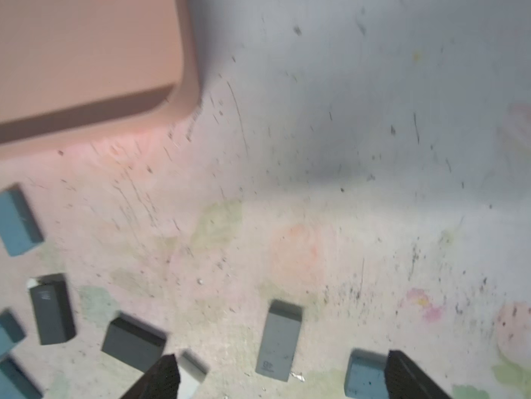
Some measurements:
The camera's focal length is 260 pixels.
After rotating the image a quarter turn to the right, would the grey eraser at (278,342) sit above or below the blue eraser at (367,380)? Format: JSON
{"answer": "above"}
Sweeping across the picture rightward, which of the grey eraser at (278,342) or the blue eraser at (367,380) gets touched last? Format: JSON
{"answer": "the blue eraser"}
